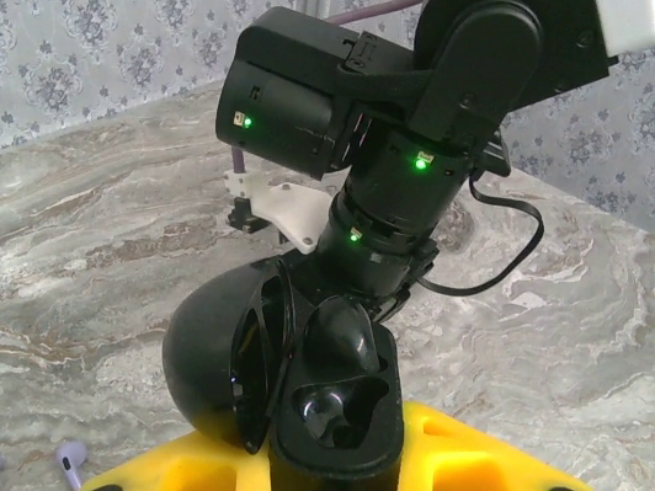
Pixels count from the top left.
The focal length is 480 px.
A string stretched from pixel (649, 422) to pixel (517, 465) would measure fifteen inches.
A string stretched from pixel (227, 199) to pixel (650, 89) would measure twenty inches.
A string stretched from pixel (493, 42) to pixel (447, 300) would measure twelve inches.
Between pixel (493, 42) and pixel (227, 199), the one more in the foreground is pixel (493, 42).
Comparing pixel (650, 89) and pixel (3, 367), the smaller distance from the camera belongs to pixel (3, 367).
